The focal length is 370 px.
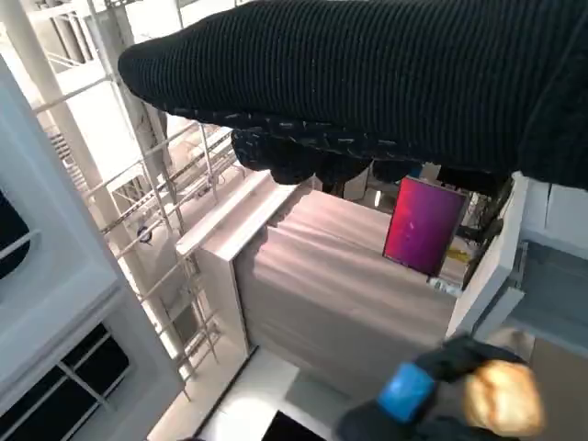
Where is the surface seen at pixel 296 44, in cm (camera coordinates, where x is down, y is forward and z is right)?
(-3.2, 6.8, 0.1)

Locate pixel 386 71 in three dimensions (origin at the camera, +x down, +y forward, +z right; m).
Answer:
(-0.026, 0.064, 0.016)

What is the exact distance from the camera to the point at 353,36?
65 mm

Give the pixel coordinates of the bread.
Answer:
(501, 397)

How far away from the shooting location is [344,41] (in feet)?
0.22

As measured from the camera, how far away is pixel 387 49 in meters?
0.06

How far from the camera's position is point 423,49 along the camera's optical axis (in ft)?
0.20

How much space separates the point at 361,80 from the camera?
2.61 inches

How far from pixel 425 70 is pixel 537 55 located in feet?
0.05

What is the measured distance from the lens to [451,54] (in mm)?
60

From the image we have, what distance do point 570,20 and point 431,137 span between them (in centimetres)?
2.4

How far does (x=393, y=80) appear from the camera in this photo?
6.5 cm

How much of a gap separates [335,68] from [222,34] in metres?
0.03

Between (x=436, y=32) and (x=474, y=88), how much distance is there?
11mm

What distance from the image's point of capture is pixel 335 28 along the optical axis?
6.7 centimetres
